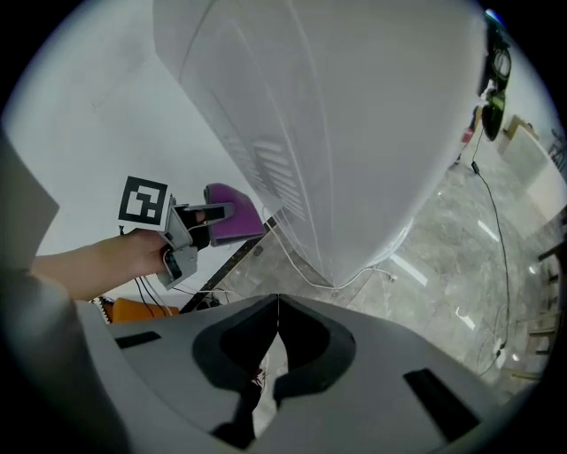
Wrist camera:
the cloth at (233, 223) camera range ... 25.1 centimetres
the spot at (373, 269) rearward offset from the spot at (177, 160) ... 22.4 centimetres
which nearer the spot at (166, 280) or the spot at (236, 246) ... the spot at (166, 280)
